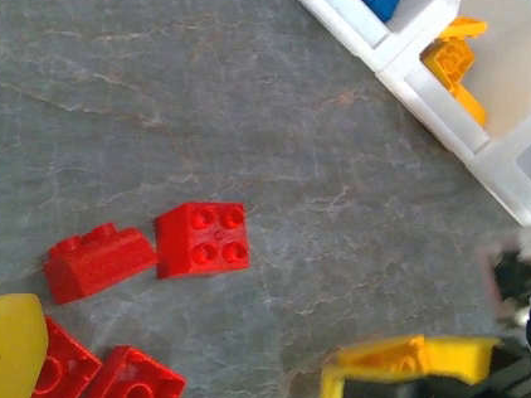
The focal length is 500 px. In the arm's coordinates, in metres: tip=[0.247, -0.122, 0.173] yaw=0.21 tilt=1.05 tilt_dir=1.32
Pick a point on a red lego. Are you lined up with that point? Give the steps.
Red lego: at (200, 238)
Spot straight below the gripper: (71, 340)
Error right in the picture ≈ 0.045 m
Error up in the picture ≈ 0.045 m
Picture right, in the arm's axes = (cos(yaw), sin(yaw)) = (cos(0.21), sin(0.21)) = (0.978, 0.208)
Picture up, in the arm's axes = (-sin(yaw), cos(yaw)) = (-0.208, 0.978)
Move = error right × picture right + error up × picture up = 0.045 × (0.978, 0.208) + 0.045 × (-0.208, 0.978) = (0.035, 0.053) m
Goal = tip + move = (0.247, -0.122) + (0.035, 0.053) = (0.282, -0.069) m
Length of the move = √(0.035² + 0.053²) = 0.064 m
Lined up (within 0.02 m)? 0.064 ≥ 0.02, so no
